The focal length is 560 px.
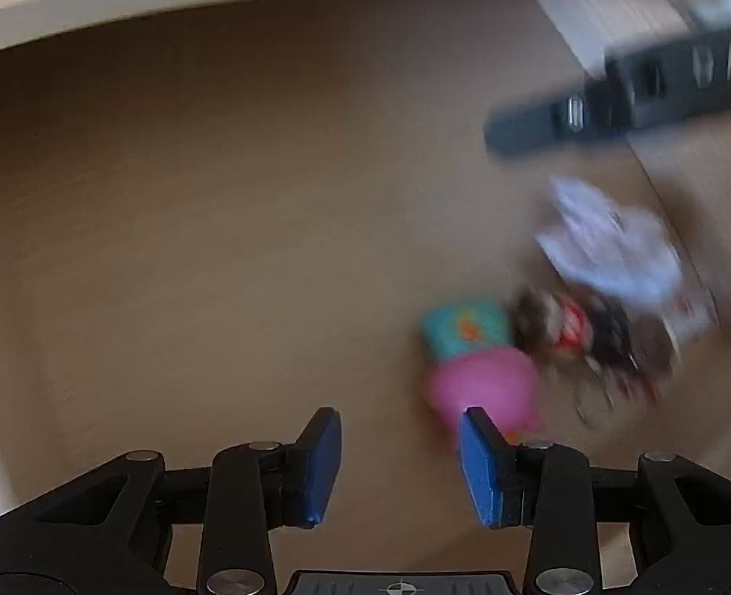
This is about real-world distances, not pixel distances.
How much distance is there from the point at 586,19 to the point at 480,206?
0.184 m

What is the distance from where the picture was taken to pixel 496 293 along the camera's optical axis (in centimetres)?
28.4

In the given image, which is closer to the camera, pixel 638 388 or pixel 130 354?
pixel 130 354

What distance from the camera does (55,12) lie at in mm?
132

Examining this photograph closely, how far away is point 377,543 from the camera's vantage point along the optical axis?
22.9cm

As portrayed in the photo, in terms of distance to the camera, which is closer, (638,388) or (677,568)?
(677,568)

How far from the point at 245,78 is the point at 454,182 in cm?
12.7

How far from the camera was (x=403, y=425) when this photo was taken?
9.76 inches

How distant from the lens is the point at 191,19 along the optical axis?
11.01 inches

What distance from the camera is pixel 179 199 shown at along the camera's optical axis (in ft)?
0.808

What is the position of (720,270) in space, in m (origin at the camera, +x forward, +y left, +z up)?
(0.314, -0.231, 0.018)

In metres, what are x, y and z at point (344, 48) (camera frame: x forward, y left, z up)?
(0.306, 0.013, 0.145)

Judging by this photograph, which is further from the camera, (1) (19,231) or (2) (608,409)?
(2) (608,409)

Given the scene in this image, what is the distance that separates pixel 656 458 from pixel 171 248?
0.691ft

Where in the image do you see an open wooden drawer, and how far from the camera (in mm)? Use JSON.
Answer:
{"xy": [189, 257], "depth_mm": 240}

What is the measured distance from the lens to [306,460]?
0.338 feet

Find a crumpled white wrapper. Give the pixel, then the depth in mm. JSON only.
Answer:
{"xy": [610, 238], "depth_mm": 273}

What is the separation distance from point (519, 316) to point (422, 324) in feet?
0.160

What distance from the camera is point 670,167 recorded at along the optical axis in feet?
1.077
